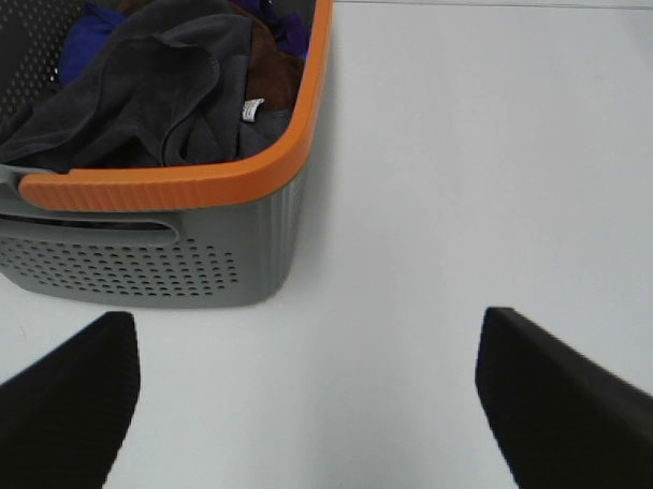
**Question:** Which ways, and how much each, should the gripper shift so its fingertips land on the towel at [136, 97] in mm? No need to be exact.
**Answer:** 135 left, then 3 up, then 341 forward

